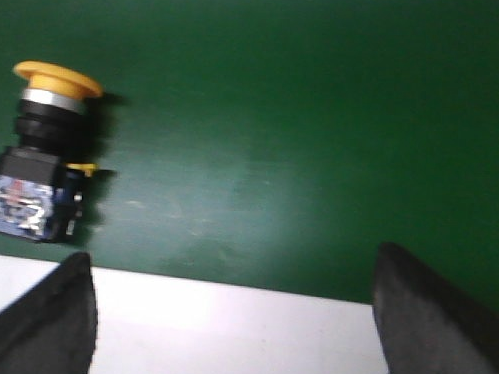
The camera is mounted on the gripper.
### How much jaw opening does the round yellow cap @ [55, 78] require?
11 millimeters

